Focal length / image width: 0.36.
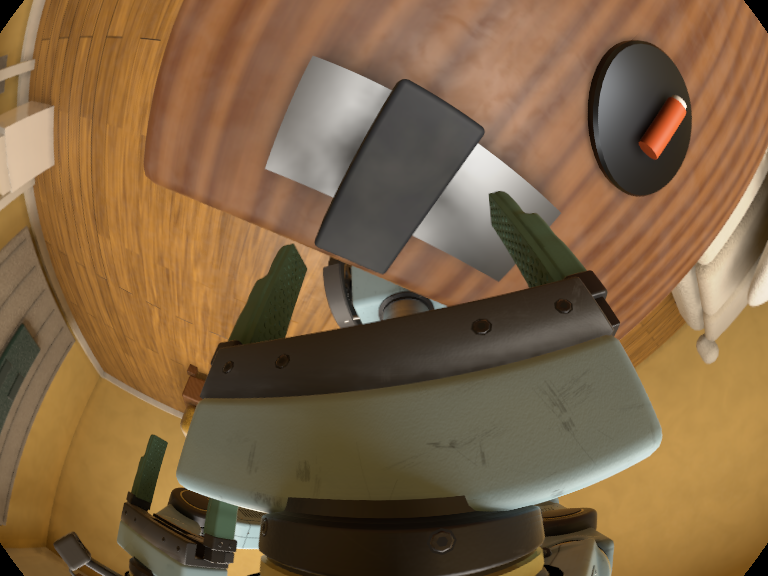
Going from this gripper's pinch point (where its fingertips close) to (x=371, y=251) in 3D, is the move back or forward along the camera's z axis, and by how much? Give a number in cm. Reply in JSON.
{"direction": "forward", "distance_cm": 4.9}

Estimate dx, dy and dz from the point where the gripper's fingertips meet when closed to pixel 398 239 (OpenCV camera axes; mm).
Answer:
(6, -3, 42)

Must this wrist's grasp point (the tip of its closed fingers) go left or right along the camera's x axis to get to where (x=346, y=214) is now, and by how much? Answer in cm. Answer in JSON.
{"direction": "left", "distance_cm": 2.9}

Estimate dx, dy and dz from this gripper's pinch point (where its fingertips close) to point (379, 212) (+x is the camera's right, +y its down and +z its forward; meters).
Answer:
(-0.007, -0.019, 0.028)

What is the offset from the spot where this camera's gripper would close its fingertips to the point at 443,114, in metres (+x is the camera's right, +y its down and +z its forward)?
(0.030, -0.068, -0.015)

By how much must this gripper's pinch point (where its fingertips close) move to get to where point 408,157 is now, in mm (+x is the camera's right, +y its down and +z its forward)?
(11, -47, 4)

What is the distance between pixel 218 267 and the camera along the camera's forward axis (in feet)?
4.224

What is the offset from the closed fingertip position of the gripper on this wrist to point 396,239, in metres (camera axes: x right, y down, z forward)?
(0.005, -0.003, 0.042)

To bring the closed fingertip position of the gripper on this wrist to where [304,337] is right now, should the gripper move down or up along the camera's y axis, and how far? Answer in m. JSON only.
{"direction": "down", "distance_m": 0.044}

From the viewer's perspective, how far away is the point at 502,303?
0.202 ft

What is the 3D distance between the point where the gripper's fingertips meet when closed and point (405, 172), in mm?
42

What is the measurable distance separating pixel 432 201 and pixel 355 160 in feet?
0.183

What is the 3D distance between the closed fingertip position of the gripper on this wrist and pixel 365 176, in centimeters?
4.2

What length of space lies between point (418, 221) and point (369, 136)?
65mm

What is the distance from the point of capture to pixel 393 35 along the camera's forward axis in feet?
0.543

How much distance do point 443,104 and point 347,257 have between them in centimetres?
12.4

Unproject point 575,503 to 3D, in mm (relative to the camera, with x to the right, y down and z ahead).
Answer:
(2269, 2553, 2015)

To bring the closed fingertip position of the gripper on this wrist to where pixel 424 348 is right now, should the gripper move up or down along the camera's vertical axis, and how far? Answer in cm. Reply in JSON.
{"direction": "down", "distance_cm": 4.4}

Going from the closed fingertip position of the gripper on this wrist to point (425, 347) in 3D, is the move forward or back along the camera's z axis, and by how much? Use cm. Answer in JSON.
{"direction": "back", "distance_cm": 9.0}

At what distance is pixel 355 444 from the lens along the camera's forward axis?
0.046m
